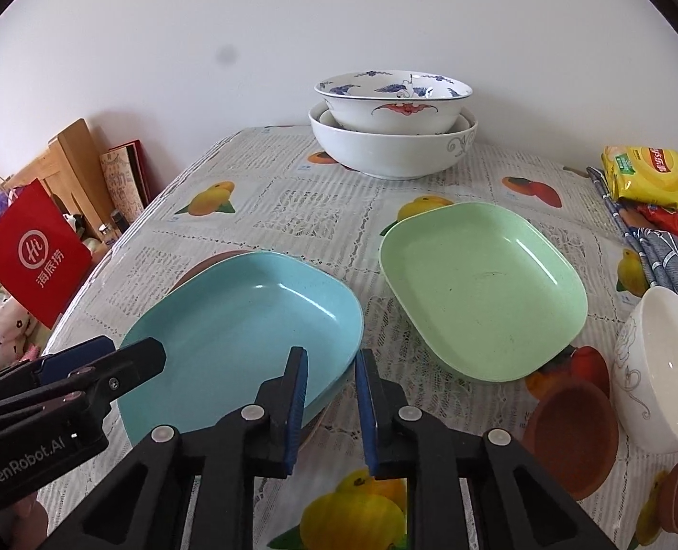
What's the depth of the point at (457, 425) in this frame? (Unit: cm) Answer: Around 14.5 centimeters.
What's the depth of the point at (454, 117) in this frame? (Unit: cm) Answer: Around 25.9 centimeters.
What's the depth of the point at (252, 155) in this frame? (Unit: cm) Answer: Around 39.2 centimeters.
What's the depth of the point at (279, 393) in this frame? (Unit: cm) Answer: Around 8.4 centimeters.
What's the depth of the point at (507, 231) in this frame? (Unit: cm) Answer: Around 22.4 centimeters.
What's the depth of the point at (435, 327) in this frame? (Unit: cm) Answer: Around 18.9 centimeters.
